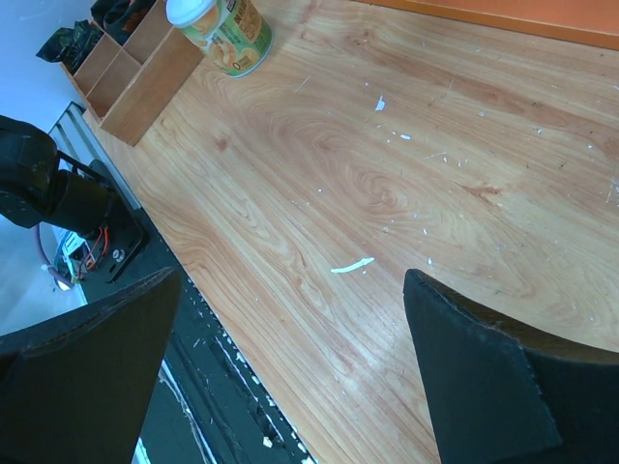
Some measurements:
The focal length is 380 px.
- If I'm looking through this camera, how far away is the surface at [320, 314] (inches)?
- ~10.7 in
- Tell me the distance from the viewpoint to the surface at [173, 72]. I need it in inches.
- ~18.3 in
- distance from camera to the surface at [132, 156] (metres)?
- ~0.483 m
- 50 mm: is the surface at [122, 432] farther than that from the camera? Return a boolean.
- true
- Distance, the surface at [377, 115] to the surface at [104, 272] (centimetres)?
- ~33.1 cm
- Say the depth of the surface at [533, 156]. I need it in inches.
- ~9.2 in
